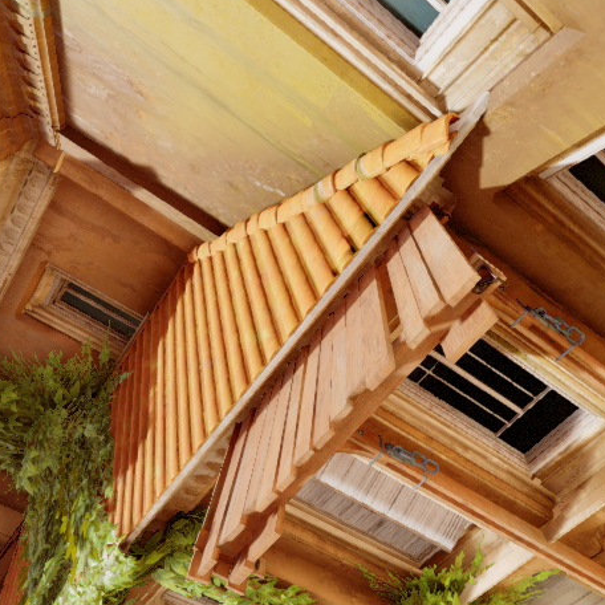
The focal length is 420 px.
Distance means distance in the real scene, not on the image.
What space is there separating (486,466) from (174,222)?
529cm

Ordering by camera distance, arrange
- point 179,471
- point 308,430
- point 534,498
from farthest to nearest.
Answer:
point 534,498 → point 179,471 → point 308,430

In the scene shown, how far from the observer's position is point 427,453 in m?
5.10

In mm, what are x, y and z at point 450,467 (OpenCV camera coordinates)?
(1820, 1988, 5180)

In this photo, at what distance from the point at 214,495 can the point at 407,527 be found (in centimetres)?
304

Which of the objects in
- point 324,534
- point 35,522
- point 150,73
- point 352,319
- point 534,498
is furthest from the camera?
point 35,522

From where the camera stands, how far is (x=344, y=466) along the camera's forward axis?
5.54 metres

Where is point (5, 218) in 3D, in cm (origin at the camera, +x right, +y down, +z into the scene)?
(-424, -126, 655)

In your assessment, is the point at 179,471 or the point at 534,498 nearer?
the point at 179,471

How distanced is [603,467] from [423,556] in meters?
2.82

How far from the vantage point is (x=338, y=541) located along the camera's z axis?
6.10 m

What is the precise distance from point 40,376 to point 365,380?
726 cm

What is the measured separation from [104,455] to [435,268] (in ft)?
18.9

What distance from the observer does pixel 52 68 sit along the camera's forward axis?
441 centimetres

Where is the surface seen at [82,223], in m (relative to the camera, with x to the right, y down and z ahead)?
(-3.25, -1.22, 6.68)

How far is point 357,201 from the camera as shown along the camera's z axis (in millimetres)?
3560

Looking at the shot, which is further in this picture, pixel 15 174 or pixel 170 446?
pixel 15 174

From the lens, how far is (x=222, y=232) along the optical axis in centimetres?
578

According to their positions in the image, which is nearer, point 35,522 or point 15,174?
point 15,174

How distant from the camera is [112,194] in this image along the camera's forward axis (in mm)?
6115

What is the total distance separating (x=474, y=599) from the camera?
6.00 metres

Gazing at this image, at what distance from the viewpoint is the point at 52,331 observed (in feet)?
25.3

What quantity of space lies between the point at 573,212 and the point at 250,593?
5820mm
